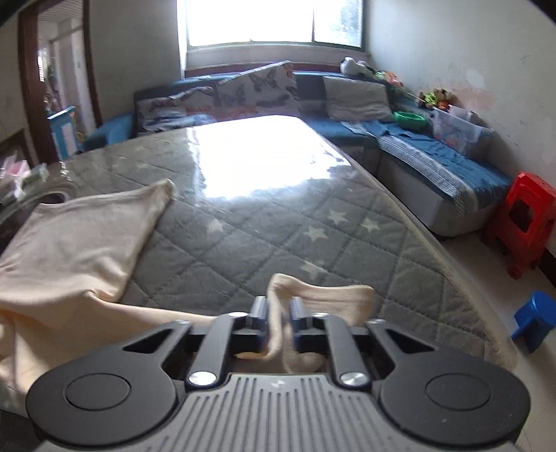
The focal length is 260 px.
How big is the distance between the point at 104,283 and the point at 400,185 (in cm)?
161.0

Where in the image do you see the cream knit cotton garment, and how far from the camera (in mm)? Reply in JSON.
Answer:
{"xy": [80, 236], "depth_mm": 239}

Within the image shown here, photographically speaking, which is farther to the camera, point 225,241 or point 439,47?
point 439,47

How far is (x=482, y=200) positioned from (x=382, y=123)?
3.448 ft

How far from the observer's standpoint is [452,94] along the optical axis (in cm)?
149.0

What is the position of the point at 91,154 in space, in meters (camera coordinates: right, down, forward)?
(-0.460, -0.215, 0.498)

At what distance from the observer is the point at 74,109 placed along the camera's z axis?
7.869 feet

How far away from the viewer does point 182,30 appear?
156.1cm

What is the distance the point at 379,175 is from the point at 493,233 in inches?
34.91

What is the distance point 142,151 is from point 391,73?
2565 millimetres

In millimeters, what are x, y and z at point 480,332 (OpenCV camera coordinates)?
(168, 76, 155)

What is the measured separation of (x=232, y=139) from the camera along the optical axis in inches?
18.86

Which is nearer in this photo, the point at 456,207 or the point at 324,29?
the point at 456,207

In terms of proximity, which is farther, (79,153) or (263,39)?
(263,39)

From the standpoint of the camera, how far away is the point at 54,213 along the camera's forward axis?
286mm

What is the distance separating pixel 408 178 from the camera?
1.361m

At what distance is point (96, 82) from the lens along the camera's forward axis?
4.797ft

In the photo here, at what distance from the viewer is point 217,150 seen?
1.421ft

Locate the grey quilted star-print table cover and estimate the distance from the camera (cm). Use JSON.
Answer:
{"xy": [278, 236], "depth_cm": 25.0}
